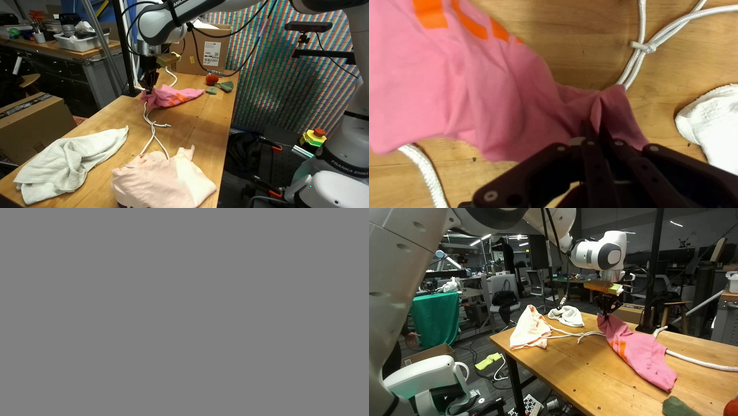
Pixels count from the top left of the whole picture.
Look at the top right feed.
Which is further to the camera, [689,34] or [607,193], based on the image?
[689,34]

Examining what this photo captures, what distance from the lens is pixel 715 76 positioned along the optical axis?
271 mm

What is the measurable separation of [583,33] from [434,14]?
0.479ft

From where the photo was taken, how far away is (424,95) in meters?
0.21

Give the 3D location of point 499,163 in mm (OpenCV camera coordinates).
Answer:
(-72, 77, 280)

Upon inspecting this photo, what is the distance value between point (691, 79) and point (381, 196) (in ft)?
1.40

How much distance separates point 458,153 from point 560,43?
0.18 m

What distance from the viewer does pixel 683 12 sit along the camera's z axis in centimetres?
23.6

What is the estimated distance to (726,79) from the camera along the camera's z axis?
27.4cm

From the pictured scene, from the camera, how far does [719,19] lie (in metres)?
0.24

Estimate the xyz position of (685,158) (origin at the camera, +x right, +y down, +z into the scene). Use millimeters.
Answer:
(69, 28, 112)

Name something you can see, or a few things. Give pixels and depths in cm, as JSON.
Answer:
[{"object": "bright pink garment", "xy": [484, 86], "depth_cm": 18.4}]

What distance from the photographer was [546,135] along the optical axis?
18.6 centimetres

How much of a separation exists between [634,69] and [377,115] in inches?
10.91

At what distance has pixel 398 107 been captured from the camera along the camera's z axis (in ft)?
0.69

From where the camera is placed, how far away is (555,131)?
0.611ft

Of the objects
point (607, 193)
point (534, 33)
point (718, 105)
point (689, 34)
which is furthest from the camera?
point (718, 105)

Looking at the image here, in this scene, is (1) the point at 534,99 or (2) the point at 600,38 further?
(2) the point at 600,38
